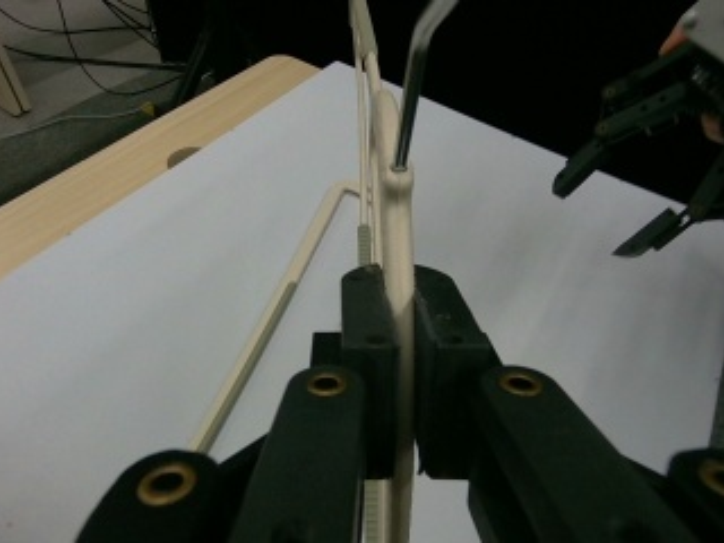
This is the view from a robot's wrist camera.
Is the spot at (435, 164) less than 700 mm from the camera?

yep

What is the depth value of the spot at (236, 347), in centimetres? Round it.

Maybe 36 cm.

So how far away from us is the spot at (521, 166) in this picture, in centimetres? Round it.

Looks like 53 cm.

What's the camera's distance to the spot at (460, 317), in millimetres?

87 mm.

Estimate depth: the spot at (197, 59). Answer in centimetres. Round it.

Its depth is about 143 cm.

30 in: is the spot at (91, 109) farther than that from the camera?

yep

